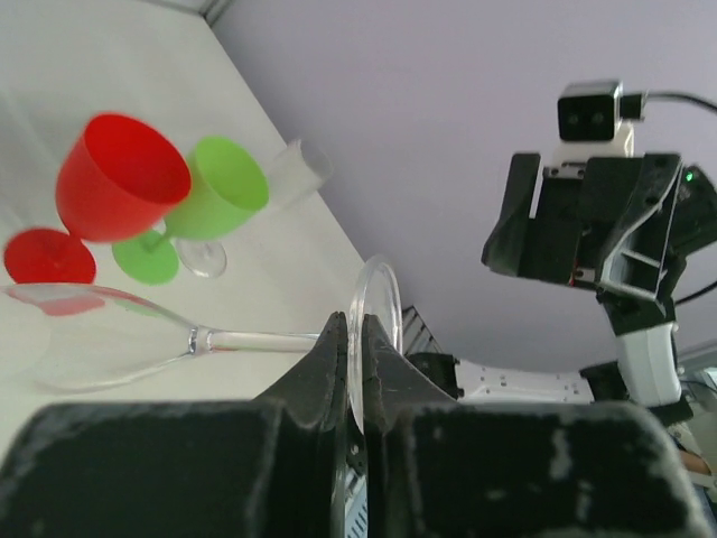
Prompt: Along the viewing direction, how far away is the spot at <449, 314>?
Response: 89.5 cm

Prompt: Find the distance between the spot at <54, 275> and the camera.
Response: 39.9 cm

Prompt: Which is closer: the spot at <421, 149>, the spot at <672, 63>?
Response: The spot at <672, 63>

